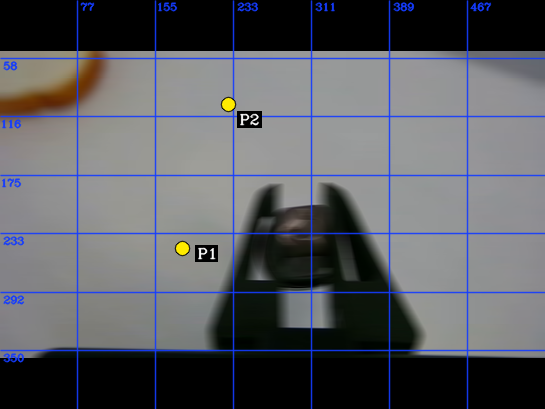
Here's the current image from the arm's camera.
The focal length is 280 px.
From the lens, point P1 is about 175mm away.
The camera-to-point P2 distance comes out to 258mm.
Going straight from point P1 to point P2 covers 149mm.
